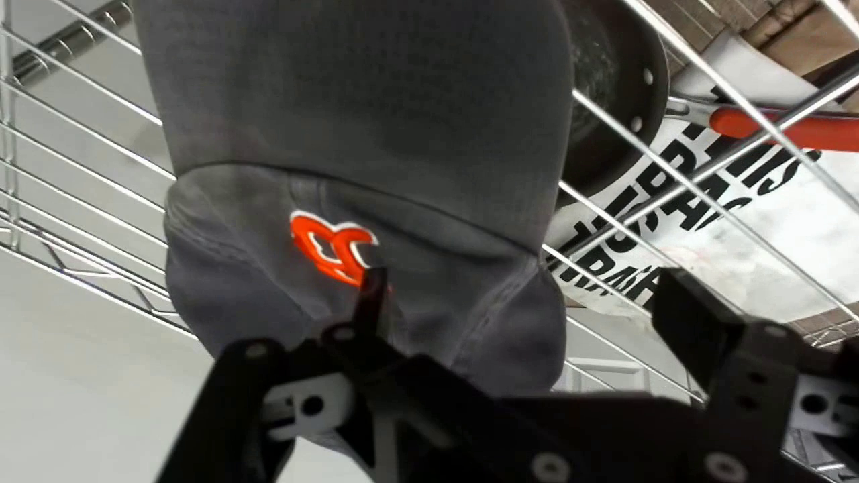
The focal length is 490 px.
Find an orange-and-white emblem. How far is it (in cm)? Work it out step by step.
Location: (335, 244)
Edges: (291, 230), (362, 258)
Size in the image = sqrt((362 - 291)**2 + (258 - 230)**2) = 76 px
Physical size ~ 2.7 cm
Distance from the camera = focal length * physical size / size in the image = 490 * 2.7 / 76 = 17.4 cm
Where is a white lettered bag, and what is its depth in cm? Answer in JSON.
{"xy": [725, 208], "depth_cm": 47.3}
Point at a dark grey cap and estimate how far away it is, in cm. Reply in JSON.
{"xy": [362, 100], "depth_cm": 14.2}
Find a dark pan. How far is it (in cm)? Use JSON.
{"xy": [611, 80], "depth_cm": 46.4}
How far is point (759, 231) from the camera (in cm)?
50.3
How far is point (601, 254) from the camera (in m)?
0.533
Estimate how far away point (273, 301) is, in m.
0.216
